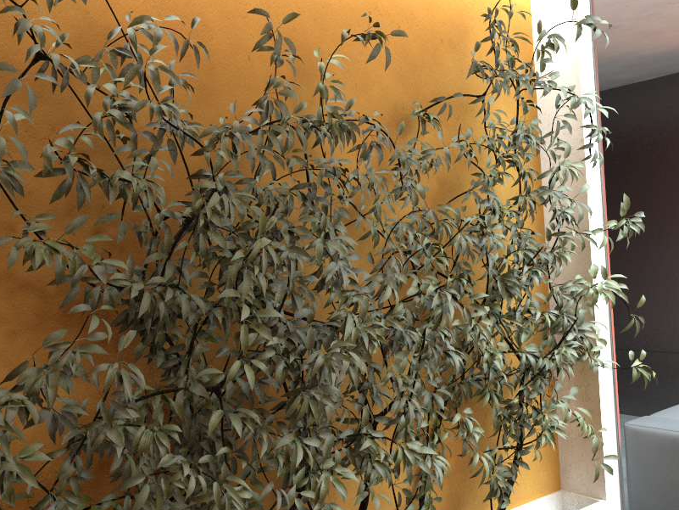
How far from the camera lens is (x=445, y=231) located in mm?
3312

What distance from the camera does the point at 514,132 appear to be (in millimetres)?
3206

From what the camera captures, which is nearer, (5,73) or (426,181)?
(5,73)

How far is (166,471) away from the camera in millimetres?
1982

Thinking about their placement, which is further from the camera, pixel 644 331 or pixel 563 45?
pixel 644 331

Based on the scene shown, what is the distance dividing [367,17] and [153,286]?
1.57 m

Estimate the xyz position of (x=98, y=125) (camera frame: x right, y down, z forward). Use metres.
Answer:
(-0.68, -0.36, 2.10)

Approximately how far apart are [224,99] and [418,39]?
40.8 inches

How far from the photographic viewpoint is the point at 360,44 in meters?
3.05

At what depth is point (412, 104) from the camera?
3.22 metres

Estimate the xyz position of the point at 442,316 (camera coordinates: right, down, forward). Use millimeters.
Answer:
(352, 211, 2563)

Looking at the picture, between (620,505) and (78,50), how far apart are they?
3.12 m

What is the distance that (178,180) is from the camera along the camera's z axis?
2522 mm

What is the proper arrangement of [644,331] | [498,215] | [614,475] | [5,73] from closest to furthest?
[5,73], [498,215], [614,475], [644,331]

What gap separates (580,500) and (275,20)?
8.61ft

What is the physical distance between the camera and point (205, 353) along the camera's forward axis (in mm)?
2559

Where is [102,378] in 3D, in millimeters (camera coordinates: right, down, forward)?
(-741, 384, 2332)

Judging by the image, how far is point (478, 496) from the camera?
3.37m

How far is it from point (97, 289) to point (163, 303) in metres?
0.19

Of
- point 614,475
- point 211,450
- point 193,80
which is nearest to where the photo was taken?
point 211,450

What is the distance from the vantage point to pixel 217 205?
2.23 meters

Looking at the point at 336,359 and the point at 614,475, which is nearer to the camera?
the point at 336,359

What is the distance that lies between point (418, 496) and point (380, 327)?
0.81m
